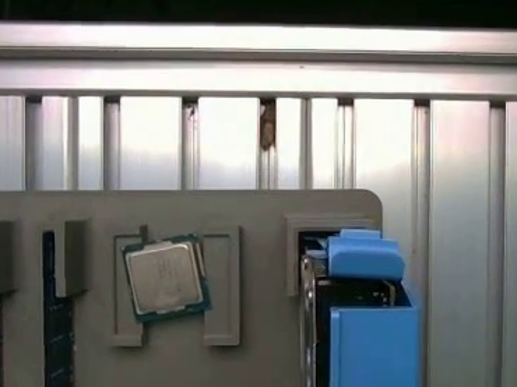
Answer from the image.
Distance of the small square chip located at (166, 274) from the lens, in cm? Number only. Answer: 26.4
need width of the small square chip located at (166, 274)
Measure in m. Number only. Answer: 0.036
